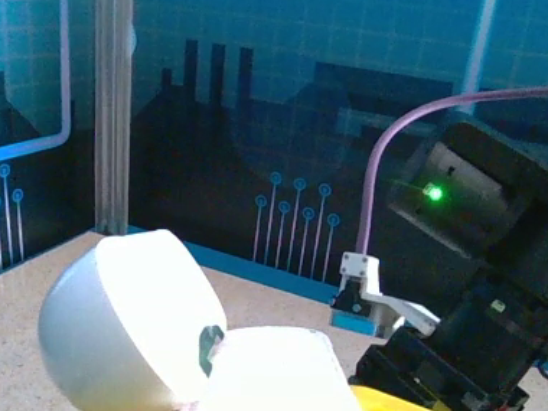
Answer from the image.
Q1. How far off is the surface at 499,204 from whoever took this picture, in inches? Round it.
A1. 12 in

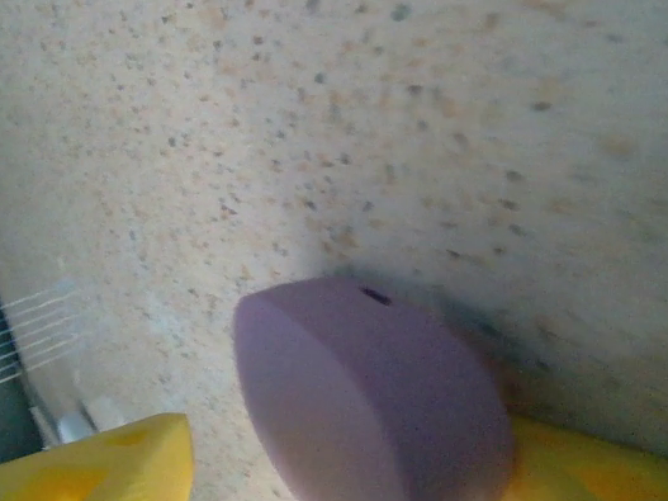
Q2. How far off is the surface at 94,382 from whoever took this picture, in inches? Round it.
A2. 13 in

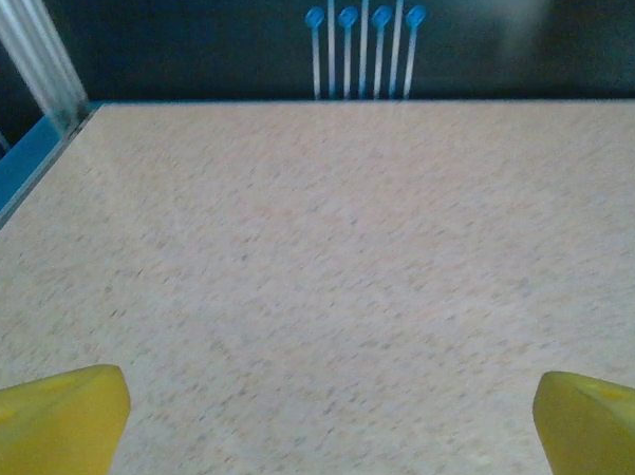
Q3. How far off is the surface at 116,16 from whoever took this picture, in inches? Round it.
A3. 19 in

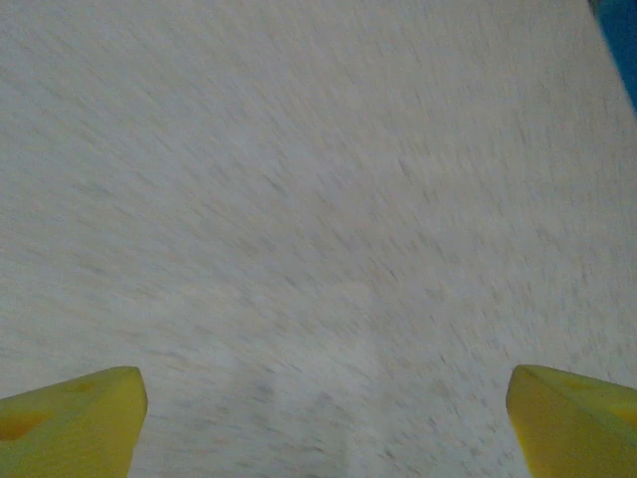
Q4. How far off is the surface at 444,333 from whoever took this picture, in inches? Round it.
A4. 9 in

